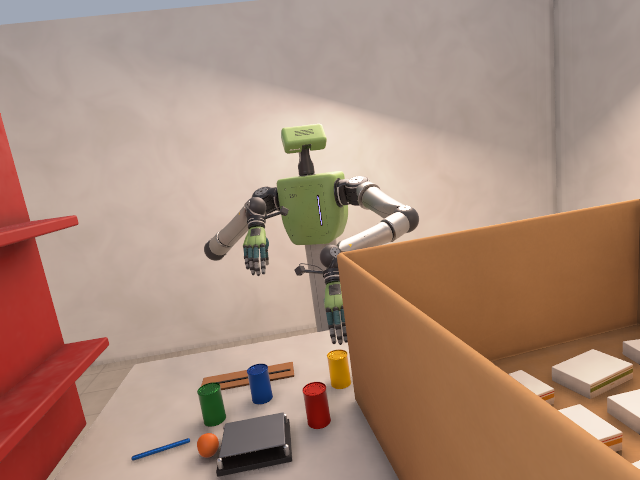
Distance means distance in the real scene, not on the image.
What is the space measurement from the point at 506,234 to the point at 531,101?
275.1 cm

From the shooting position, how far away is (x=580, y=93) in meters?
3.020

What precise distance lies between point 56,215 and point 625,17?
13.824ft

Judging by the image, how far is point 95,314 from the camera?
3152 millimetres

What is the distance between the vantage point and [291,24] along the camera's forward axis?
9.667 ft

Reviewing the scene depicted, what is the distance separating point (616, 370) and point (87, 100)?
336.6cm

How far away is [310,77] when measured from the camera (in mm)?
3029

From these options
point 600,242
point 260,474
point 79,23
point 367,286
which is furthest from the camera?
point 79,23

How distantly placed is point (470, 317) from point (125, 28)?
3042 mm

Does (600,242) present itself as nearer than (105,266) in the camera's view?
Yes

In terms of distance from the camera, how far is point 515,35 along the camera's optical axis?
315.9 centimetres

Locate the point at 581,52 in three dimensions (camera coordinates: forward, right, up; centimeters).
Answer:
(295.3, 196.5, 140.9)

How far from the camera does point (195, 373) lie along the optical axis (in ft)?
4.459

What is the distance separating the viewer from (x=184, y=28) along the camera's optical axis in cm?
286.5

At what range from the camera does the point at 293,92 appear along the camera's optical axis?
3.034m

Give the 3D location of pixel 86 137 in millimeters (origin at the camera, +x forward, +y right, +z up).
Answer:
(2916, -1732, 760)

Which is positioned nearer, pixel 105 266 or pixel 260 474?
pixel 260 474

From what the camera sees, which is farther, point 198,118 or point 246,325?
point 246,325

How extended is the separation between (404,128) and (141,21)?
2108mm

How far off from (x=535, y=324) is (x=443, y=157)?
7.649 ft

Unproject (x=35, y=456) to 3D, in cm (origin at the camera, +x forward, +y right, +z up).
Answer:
(92.0, -66.6, -50.7)

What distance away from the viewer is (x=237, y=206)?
3.135 m

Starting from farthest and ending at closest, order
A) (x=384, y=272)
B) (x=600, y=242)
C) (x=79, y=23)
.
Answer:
1. (x=79, y=23)
2. (x=600, y=242)
3. (x=384, y=272)
